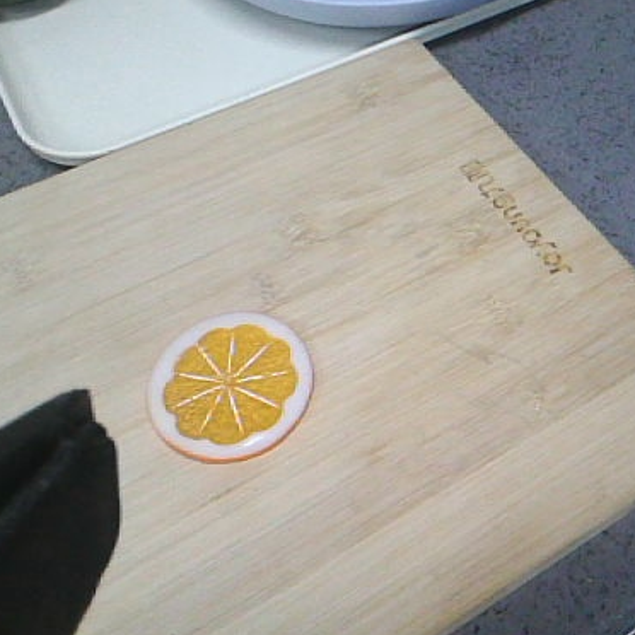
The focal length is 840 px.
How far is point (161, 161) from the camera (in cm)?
36.7
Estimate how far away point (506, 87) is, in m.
0.416
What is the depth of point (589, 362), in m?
0.309
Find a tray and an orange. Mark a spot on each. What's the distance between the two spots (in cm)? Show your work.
Tray: pixel (142, 48), depth ≈ 43.1 cm
Orange: pixel (229, 390), depth ≈ 29.7 cm
Offset across the image ≈ 17.4 cm
Depth offset = 43.1 - 29.7 = 13.4 cm
Straight-line distance = sqrt(offset across the image^2 + depth offset^2) = sqrt(17.4^2 + 13.4^2) = 22.0 cm
